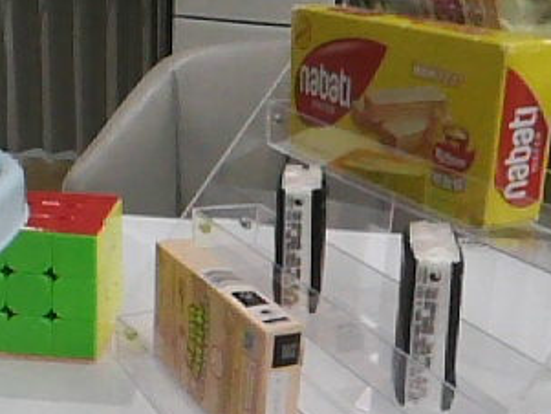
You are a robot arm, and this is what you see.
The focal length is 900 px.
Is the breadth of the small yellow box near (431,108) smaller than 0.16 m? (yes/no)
yes

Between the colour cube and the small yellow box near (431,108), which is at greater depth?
the colour cube

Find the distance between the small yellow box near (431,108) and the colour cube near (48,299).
0.279 m

